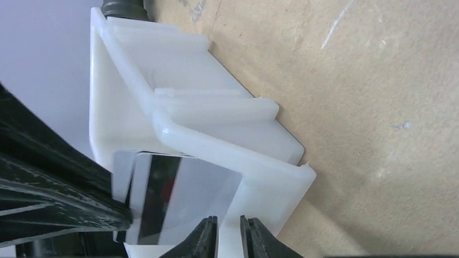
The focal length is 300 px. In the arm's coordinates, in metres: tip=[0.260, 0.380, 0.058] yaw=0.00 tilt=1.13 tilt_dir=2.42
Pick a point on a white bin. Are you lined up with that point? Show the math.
White bin: at (172, 105)
Going straight down, the gripper lands at: (239, 228)
Offset right in the picture ~ -0.004 m
Offset up in the picture ~ 0.060 m
Picture right, in the arm's axes = (cos(yaw), sin(yaw)) = (cos(0.00), sin(0.00)) = (1.000, 0.000)
Picture up, in the arm's axes = (-sin(yaw), cos(yaw)) = (0.000, 1.000)
Move = offset right * picture right + offset up * picture up = -0.004 * (1.000, 0.000) + 0.060 * (0.000, 1.000) = (-0.004, 0.060) m
Target = tip + move = (0.260, 0.380) + (-0.004, 0.060) = (0.256, 0.440) m
Length of the move = sqrt((-0.004)**2 + 0.060**2) = 0.060 m
Lined up (within 0.02 m)? 0.060 >= 0.02, so no
